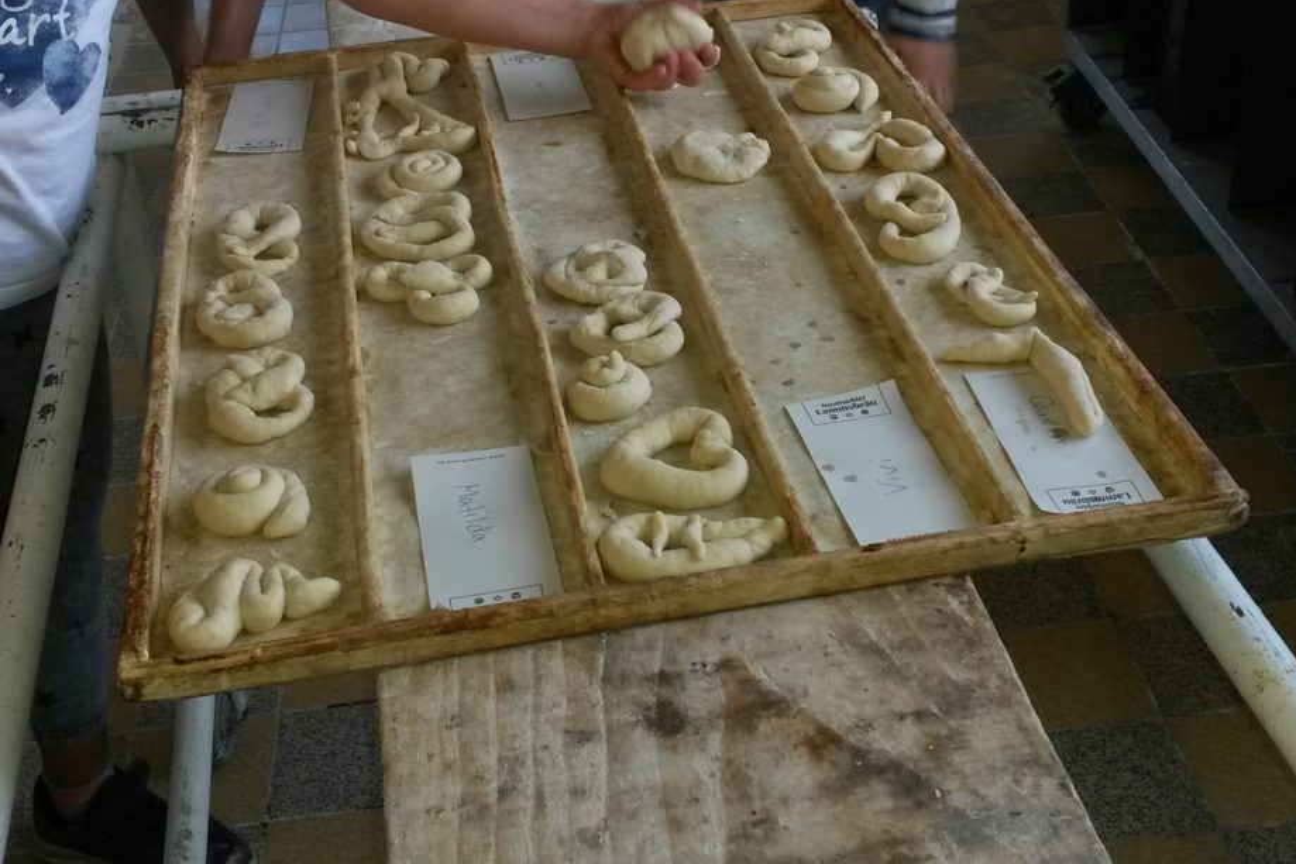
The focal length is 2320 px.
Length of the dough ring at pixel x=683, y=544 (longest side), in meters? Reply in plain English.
Judging from the image, the dough ring at pixel x=683, y=544 is about 0.12 meters long.

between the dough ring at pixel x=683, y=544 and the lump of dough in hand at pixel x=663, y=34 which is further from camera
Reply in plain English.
Checking the dough ring at pixel x=683, y=544 against the lump of dough in hand at pixel x=663, y=34, the farther from the camera turns out to be the lump of dough in hand.

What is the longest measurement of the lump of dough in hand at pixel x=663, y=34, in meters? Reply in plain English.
Measured end to end, the lump of dough in hand at pixel x=663, y=34 is approximately 0.07 meters.

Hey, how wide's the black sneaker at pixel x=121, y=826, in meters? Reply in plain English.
Edge to edge, the black sneaker at pixel x=121, y=826 spans 0.09 meters.

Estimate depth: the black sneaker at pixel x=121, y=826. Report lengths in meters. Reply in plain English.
As far as I can tell, the black sneaker at pixel x=121, y=826 is 2.11 meters from the camera.

